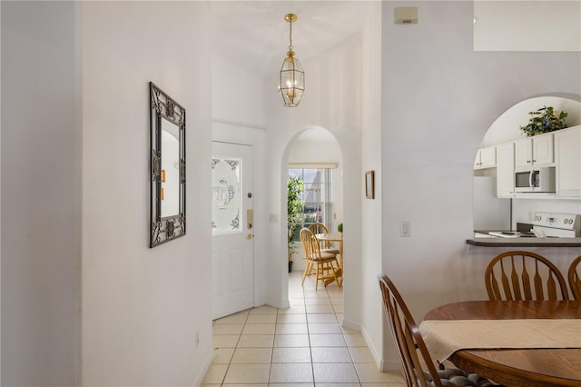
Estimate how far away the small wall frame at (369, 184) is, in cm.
307.0
